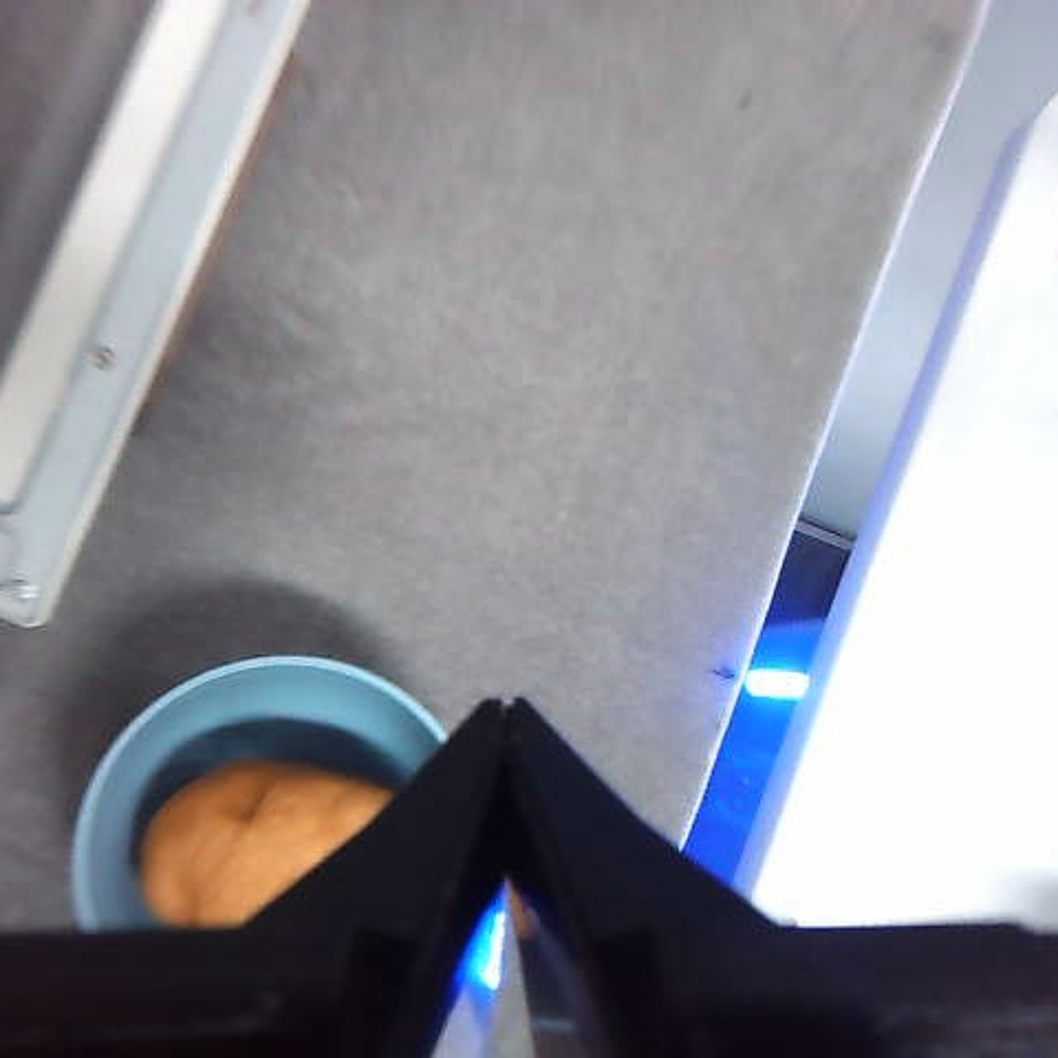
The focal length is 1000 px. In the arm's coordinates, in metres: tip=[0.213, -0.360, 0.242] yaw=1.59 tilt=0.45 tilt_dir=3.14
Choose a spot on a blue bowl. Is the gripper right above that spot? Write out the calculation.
Blue bowl: pixel (314, 710)
Going straight down, the gripper lands at: (502, 674)
Offset right in the picture ≈ -0.062 m
Offset up in the picture ≈ -0.011 m
Picture right, in the arm's axes = (cos(yaw), sin(yaw)) = (cos(1.59), sin(1.59)) = (-0.019, 1.000)
Picture up, in the arm's axes = (-sin(yaw), cos(yaw)) = (-1.000, -0.019)
Move = offset right × picture right + offset up × picture up = -0.062 × (-0.019, 1.000) + (-0.011) × (-1.000, -0.019) = (0.012, -0.062) m
New position = tip + move = (0.213, -0.360) + (0.012, -0.062) = (0.225, -0.422) m
Length of the move = √(0.012² + (-0.062)²) = 0.063 m
Lined up (within 0.02 m)? 0.063 ≥ 0.02, so no
